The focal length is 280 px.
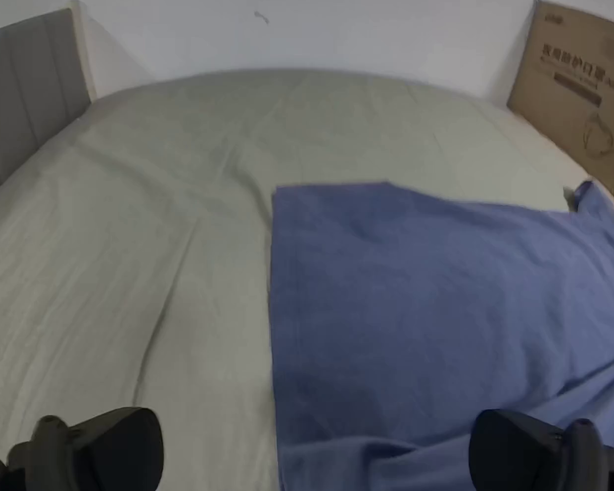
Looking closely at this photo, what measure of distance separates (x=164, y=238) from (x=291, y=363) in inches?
6.05

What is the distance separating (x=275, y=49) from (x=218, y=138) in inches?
23.33

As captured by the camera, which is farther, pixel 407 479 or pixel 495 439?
pixel 407 479

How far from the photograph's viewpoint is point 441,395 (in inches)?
5.51

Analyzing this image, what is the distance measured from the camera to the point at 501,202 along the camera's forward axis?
296 mm

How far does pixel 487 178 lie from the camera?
335 mm

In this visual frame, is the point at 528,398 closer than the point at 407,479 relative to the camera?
No

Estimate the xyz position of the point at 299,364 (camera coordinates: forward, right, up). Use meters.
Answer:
(0.153, -0.005, -0.069)

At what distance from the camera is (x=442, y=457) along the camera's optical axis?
0.367ft

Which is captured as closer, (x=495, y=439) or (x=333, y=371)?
(x=495, y=439)

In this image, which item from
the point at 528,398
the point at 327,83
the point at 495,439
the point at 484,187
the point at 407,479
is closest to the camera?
the point at 495,439

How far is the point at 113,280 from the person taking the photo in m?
0.192

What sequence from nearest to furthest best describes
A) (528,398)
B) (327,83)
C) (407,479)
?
(407,479) → (528,398) → (327,83)

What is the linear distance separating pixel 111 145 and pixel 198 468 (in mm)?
471

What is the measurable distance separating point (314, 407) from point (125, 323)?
14.0cm

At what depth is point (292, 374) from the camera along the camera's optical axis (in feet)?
0.489

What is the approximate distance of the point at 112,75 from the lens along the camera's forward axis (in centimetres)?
69.0

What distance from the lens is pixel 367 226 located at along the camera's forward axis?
24.1 cm

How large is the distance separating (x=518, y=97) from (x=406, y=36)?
494 millimetres

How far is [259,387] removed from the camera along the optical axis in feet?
0.472

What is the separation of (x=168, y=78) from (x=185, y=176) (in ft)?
2.382

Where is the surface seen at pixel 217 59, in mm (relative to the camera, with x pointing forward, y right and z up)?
(737, -280, 589)

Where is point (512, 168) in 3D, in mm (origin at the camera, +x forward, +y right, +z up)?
(381, 341, 140)
